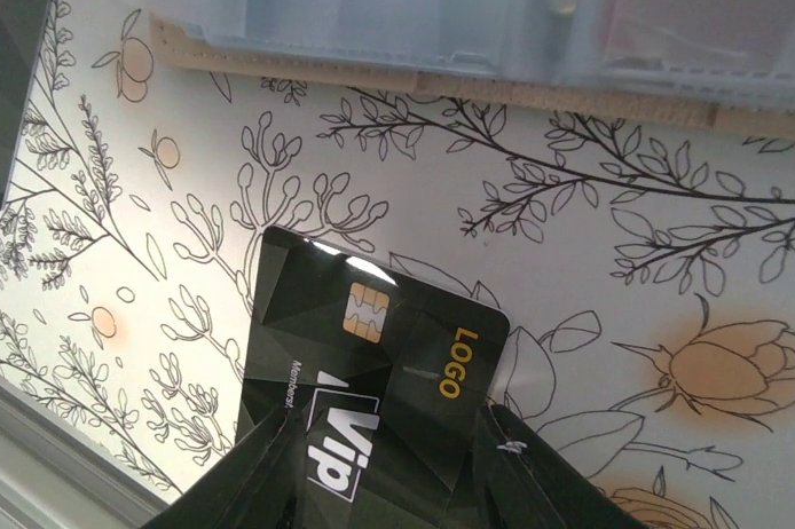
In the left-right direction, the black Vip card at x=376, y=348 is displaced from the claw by 4 millimeters to the left.
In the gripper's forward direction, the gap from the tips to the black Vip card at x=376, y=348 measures 12 millimeters.
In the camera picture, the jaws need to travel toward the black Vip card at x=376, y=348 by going up.
